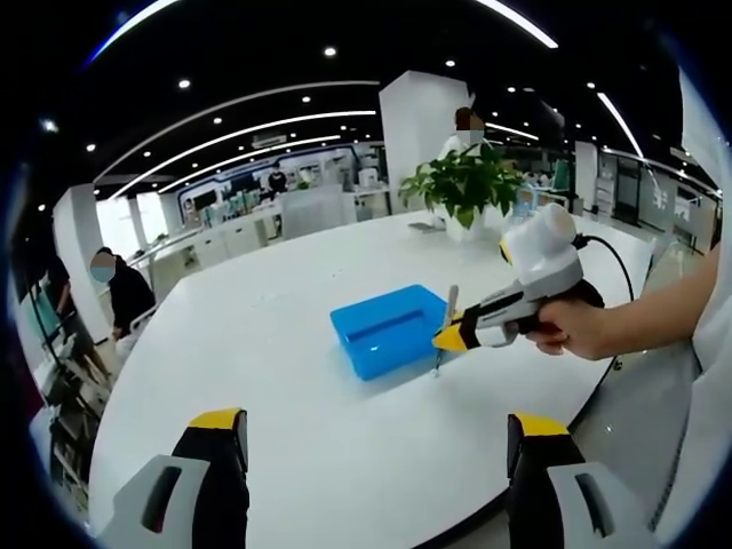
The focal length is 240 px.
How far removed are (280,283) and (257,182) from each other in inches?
195.10

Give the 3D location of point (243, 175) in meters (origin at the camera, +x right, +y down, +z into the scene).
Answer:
(-2.953, -2.614, 4.141)

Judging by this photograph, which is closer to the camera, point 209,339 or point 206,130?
point 209,339

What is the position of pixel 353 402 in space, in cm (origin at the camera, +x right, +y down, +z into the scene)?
(-3.3, 13.7, 29.1)

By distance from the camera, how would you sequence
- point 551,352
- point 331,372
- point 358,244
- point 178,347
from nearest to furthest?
point 551,352 < point 331,372 < point 178,347 < point 358,244

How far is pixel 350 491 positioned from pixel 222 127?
4999 millimetres

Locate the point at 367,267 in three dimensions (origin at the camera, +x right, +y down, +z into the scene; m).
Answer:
(-0.032, -0.080, 0.663)

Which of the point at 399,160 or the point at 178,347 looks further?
the point at 399,160

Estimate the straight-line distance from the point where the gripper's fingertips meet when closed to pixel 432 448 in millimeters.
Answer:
160

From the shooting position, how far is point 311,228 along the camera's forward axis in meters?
1.66

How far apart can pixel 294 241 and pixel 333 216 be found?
784mm

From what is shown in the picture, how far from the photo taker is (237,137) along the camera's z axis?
356.4cm

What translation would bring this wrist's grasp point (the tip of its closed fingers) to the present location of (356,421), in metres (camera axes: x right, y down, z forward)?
(-0.031, 0.093, 0.148)

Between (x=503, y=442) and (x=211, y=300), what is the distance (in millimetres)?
790

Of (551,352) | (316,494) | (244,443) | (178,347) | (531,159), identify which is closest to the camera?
(244,443)

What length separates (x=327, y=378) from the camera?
0.33 meters

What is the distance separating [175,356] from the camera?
0.39 meters

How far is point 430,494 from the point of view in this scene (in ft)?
0.57

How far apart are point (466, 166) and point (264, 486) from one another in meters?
0.81

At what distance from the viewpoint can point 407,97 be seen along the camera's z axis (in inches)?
87.83

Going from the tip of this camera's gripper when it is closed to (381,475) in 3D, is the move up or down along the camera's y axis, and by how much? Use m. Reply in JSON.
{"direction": "down", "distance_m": 0.126}

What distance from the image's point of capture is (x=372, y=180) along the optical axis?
3390mm

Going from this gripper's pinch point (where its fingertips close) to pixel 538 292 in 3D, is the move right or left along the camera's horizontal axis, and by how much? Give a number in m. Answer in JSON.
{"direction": "right", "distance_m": 0.134}

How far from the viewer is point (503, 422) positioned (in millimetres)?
229

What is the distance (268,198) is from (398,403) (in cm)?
521.1

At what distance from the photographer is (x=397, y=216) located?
1.19 metres

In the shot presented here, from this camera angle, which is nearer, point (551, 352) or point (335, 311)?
point (551, 352)
